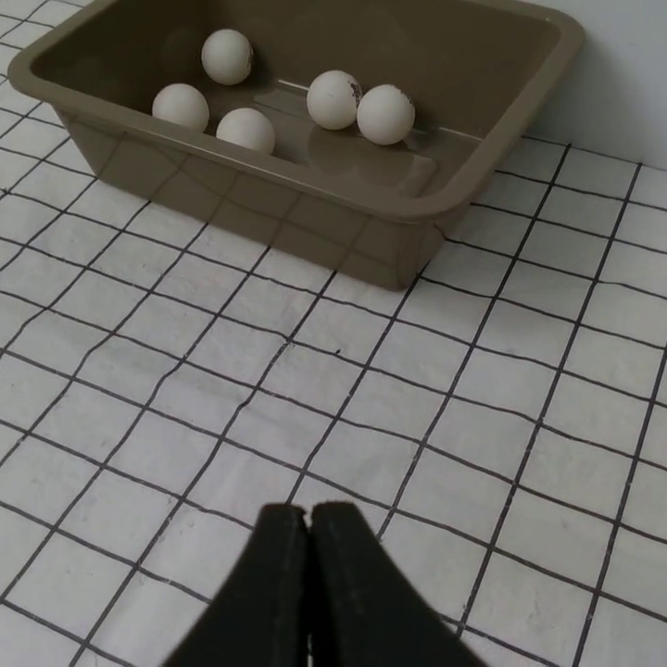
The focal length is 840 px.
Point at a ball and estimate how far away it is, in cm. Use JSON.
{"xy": [385, 105], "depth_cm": 58.8}
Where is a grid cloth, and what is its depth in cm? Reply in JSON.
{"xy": [15, 378], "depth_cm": 48.4}
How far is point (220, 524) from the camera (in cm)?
41.2
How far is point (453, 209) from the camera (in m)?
0.425
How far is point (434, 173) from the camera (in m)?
0.585
